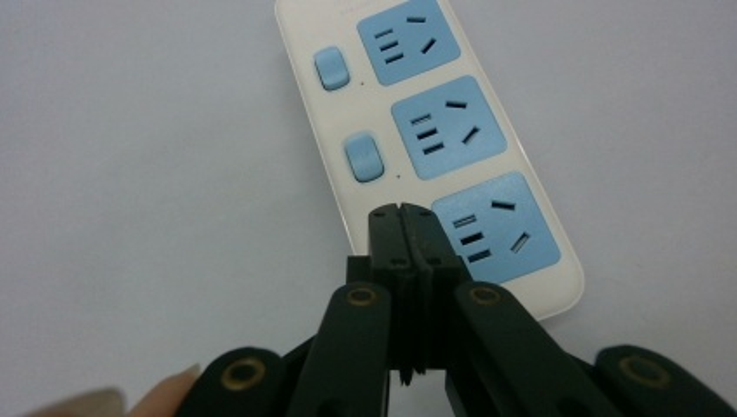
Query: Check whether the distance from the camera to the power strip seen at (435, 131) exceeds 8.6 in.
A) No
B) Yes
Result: A
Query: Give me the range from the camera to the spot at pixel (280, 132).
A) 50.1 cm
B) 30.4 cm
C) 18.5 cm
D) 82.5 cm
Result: C
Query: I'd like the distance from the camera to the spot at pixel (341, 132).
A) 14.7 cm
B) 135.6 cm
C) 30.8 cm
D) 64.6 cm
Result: A
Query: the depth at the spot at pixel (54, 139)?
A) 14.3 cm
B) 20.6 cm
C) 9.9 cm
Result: B
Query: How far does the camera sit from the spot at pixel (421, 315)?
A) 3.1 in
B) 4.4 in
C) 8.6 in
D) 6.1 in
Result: A
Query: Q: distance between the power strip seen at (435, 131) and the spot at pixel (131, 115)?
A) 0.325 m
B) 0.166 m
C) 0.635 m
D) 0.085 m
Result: B
